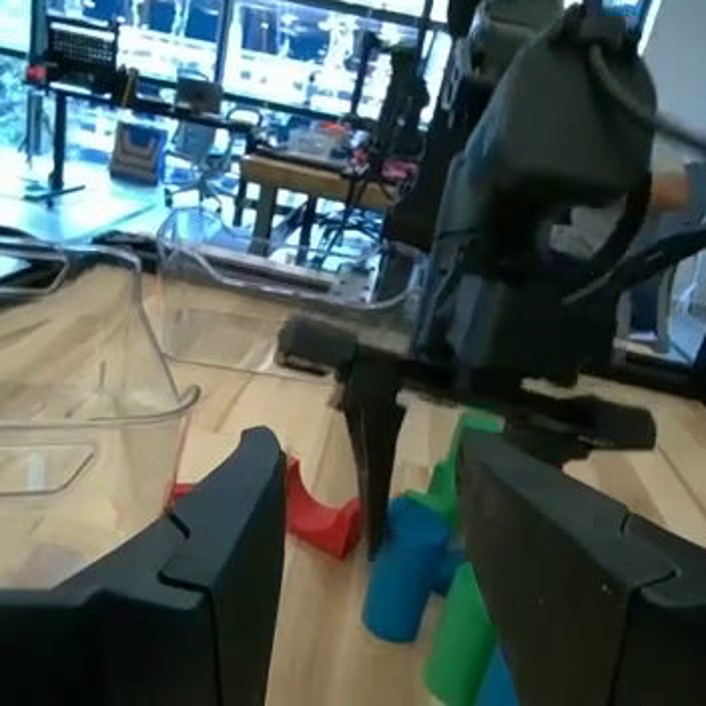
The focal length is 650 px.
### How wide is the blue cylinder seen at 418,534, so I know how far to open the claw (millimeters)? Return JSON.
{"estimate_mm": 29}

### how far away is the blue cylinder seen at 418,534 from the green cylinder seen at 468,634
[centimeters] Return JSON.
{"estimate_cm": 5.0}

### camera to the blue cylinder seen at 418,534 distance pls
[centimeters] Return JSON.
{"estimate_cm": 30.4}

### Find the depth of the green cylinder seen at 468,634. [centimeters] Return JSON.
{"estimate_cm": 26.8}

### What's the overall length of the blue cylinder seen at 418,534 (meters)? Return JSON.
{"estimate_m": 0.063}

